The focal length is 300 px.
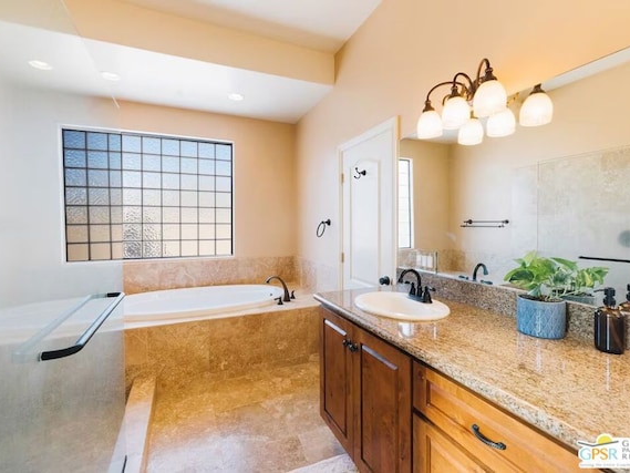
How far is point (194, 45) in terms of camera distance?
8.12 feet

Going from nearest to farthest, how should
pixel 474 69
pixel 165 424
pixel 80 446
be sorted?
pixel 80 446 < pixel 474 69 < pixel 165 424

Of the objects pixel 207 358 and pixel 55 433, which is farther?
pixel 207 358

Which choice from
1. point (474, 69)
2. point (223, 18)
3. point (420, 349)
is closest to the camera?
point (420, 349)

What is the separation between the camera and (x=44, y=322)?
1130mm

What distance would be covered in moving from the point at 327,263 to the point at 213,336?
1.32m

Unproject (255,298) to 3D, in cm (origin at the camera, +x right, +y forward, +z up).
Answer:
(-72, 372, -75)

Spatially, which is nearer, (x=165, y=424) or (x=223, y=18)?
(x=165, y=424)

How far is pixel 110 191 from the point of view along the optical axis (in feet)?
6.40

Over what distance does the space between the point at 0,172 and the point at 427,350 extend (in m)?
1.46

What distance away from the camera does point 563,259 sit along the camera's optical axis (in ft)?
3.87

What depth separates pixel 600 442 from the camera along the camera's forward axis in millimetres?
552

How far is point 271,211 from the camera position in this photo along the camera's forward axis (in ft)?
13.4

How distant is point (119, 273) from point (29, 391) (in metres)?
1.01

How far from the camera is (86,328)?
133cm

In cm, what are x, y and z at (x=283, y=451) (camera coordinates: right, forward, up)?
(-17, 176, -124)

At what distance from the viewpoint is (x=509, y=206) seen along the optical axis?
1.42 meters

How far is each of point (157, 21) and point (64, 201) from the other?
71.4 inches

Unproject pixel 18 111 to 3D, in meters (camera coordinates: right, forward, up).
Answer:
(-1.00, 1.06, 0.42)

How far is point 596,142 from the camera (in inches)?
43.0

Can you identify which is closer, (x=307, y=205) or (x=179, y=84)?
(x=179, y=84)

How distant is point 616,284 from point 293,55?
2.82m

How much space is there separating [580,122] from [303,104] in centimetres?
277
